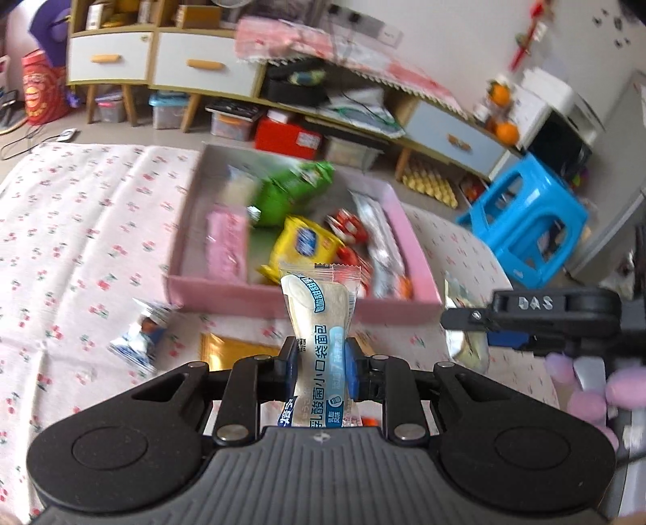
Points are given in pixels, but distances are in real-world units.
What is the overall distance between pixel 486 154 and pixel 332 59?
729mm

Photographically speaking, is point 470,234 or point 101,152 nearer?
point 101,152

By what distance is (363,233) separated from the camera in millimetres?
313

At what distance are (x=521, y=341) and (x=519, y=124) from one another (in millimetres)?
1213

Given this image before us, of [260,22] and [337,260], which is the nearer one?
[337,260]

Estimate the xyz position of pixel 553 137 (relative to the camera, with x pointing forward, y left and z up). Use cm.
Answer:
(91.4, -102.1, 60.2)

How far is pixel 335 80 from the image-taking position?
35.46 inches

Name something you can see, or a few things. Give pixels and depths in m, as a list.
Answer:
- silver-white packet (380, 238): 0.330 m
- red box (289, 137): 0.984 m
- small blue-and-white wrapped snack (139, 335): 0.185 m
- blue plastic stool (525, 226): 0.809 m
- yellow packet (303, 246): 0.279 m
- green bag (283, 194): 0.281 m

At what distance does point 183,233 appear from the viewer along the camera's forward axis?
9.79 inches

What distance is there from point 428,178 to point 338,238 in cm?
112.7

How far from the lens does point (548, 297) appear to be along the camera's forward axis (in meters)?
0.127

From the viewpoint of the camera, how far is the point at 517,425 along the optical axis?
5.3cm

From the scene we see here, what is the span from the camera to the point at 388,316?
277 millimetres

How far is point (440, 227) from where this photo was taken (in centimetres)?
45.9

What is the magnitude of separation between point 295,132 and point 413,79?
0.467 m

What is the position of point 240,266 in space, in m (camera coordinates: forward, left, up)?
(0.239, 0.065, 0.006)

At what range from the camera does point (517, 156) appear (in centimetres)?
100.9

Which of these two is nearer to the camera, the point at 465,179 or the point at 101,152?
the point at 101,152
